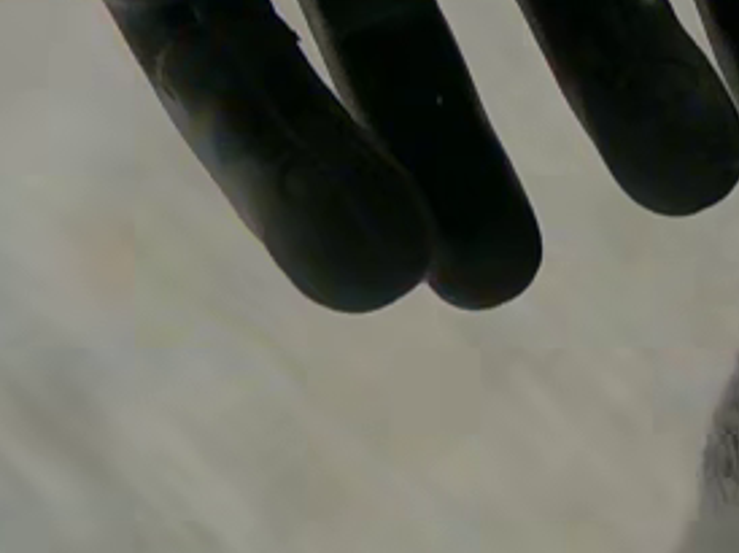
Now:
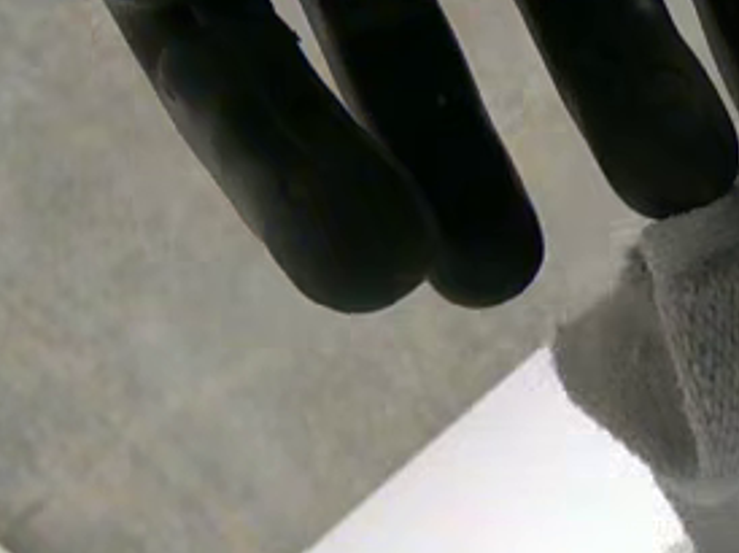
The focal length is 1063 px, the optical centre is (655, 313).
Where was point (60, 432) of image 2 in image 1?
out of view
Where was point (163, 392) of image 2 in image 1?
out of view
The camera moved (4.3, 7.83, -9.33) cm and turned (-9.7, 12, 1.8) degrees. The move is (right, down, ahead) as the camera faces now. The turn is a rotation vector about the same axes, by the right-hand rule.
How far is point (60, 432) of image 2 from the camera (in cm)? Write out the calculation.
Match in image 1: out of view, so can't triangulate
Depth ≈ 63.4 cm
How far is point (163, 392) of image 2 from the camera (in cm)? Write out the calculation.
Match in image 1: out of view, so can't triangulate
Depth ≈ 65.1 cm
